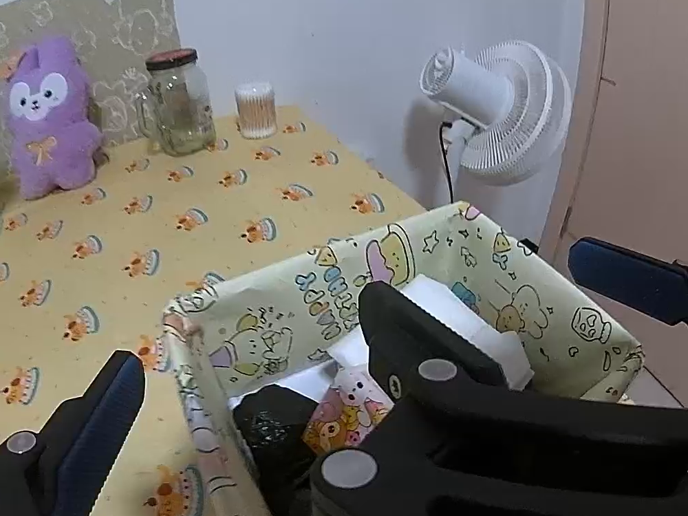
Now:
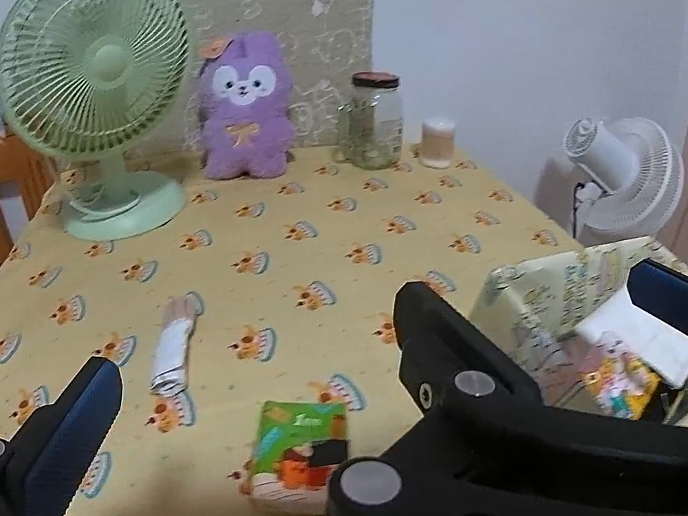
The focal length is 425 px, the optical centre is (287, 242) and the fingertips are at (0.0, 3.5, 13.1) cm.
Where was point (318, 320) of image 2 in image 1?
[77, 353]
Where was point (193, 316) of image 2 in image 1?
out of view
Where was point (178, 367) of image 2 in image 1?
out of view
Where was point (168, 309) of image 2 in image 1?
out of view
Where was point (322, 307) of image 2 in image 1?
[84, 336]
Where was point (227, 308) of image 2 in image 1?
[6, 349]
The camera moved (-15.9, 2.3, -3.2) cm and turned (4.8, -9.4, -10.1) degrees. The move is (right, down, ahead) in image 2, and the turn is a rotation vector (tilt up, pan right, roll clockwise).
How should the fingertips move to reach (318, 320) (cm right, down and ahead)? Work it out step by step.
In image 1: (77, 353)
Lens distortion: too large to triangulate
Estimated depth ≈ 35.5 cm
Right of the camera = (x - centre x) · depth / focal length = (318 - 287) · 35.5 / 425 = 2.6 cm
Down from the camera = (y - centre y) · depth / focal length = (320 - 242) · 35.5 / 425 = 6.5 cm
Offset = (right, down, depth) - fingertips = (2.6, 6.5, 35.5) - (0.0, 3.5, 13.1) = (2.6, 3.0, 22.4) cm
If I closed now, would that point be between the fingertips? no
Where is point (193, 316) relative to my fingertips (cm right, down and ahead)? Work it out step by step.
In image 1: out of view, so can't triangulate
Estimated depth ≈ 33.4 cm
Right of the camera = (x - centre x) · depth / focal length = (193 - 287) · 33.4 / 425 = -7.4 cm
Down from the camera = (y - centre y) · depth / focal length = (316 - 242) · 33.4 / 425 = 5.8 cm
Offset = (right, down, depth) - fingertips = (-7.4, 5.8, 33.4) - (0.0, 3.5, 13.1) = (-7.4, 2.3, 20.3) cm
If I closed now, would that point be between the fingertips? no
